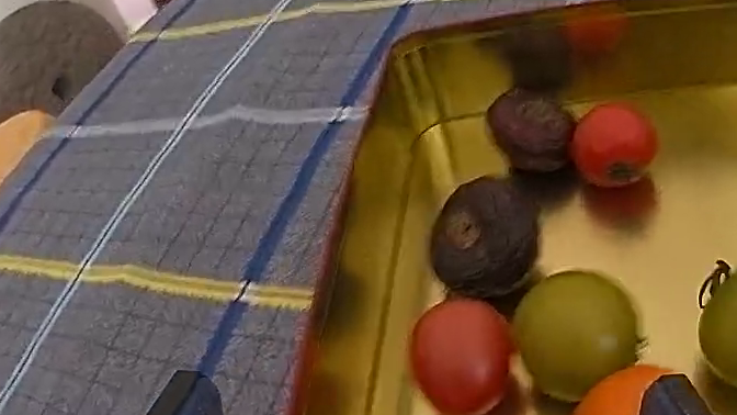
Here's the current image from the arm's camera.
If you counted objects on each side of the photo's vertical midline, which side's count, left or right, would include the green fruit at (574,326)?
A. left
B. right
B.

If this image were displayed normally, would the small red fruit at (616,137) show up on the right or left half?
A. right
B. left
A.

